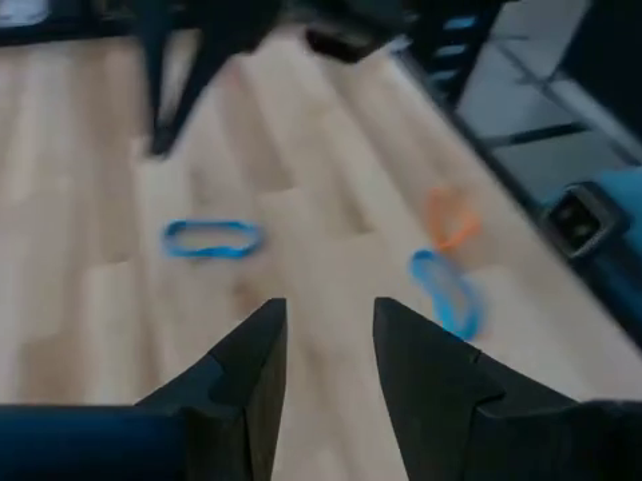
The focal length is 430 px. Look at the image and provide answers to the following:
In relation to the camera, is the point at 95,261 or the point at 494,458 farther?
the point at 95,261

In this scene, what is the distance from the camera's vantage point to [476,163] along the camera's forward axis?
1.388 feet

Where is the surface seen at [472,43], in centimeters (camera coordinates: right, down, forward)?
(23.6, -30.9, 69.1)

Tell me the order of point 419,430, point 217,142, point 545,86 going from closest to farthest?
point 419,430
point 217,142
point 545,86

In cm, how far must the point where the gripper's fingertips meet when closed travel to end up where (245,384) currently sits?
5.0

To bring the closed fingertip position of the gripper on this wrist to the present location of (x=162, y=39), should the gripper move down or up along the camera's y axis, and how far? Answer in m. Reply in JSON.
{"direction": "up", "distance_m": 0.100}

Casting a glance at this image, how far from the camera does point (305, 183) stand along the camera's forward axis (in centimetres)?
38.3

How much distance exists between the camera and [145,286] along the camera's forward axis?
0.30m

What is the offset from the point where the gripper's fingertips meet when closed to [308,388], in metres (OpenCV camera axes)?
(-0.012, 0.072, 0.160)

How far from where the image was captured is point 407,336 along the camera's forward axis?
0.08 metres

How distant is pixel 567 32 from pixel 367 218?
2.83 metres

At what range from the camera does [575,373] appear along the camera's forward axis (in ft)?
0.97

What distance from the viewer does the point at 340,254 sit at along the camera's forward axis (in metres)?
0.34

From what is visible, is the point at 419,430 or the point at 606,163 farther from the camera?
the point at 606,163

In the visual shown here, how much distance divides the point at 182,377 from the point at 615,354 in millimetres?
337

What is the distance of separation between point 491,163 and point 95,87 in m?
0.41

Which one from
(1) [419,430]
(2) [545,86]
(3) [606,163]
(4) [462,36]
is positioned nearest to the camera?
(1) [419,430]

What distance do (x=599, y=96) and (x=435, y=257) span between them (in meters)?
2.18

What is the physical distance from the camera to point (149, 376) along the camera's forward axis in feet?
0.86

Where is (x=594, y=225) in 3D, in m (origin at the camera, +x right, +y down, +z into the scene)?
(0.198, -0.011, 0.324)

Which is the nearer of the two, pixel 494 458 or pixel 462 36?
pixel 494 458

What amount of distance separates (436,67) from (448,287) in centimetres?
49.0

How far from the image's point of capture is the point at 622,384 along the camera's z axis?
0.968 feet

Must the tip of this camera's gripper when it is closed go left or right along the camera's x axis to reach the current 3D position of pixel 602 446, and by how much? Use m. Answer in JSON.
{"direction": "right", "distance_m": 0.022}

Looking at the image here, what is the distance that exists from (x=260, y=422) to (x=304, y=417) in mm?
206

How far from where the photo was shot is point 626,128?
193.7 centimetres

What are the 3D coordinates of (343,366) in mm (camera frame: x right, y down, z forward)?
(14, 82, 282)
